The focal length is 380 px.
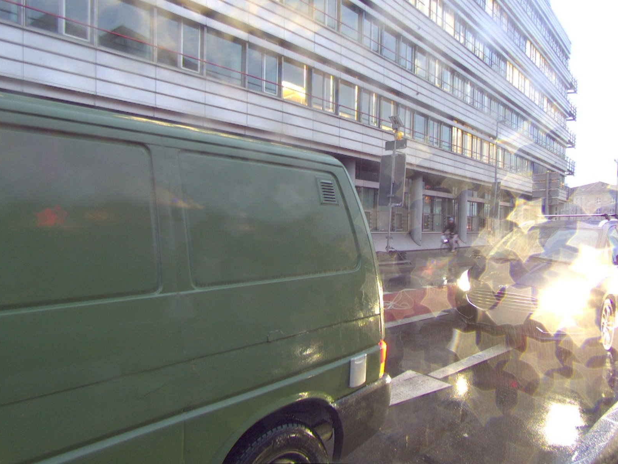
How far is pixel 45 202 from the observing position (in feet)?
3.45

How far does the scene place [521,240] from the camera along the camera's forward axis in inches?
283

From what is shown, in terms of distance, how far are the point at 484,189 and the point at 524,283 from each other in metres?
27.6

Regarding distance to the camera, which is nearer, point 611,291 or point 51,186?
point 51,186

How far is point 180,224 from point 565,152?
5050cm

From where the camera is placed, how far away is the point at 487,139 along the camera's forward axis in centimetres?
2711

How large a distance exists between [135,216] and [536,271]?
5.25m

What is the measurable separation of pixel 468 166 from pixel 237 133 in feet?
81.7

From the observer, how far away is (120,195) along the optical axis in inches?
47.3

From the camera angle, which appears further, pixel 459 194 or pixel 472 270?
pixel 459 194

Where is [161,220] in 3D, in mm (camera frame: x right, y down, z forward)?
(-479, -37, 1243)

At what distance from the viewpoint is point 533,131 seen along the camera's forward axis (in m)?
33.5

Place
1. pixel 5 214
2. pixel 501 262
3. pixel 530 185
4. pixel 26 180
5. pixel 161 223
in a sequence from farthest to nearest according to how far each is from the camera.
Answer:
pixel 530 185, pixel 501 262, pixel 161 223, pixel 5 214, pixel 26 180

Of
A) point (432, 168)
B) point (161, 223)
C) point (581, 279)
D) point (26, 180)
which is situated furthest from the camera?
point (432, 168)

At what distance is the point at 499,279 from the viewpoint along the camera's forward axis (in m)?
5.12

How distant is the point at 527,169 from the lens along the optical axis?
3525cm

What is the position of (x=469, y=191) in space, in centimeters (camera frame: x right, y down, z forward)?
(1065, -257, 2546)

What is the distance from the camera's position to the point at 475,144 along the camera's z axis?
92.4 feet

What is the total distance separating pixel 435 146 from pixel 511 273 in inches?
680

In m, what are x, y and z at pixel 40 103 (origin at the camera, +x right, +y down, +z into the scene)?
(-0.85, -0.39, 1.20)

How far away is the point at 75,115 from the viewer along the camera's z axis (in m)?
1.25

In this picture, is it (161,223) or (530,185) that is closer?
(161,223)

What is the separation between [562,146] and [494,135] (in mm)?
19121
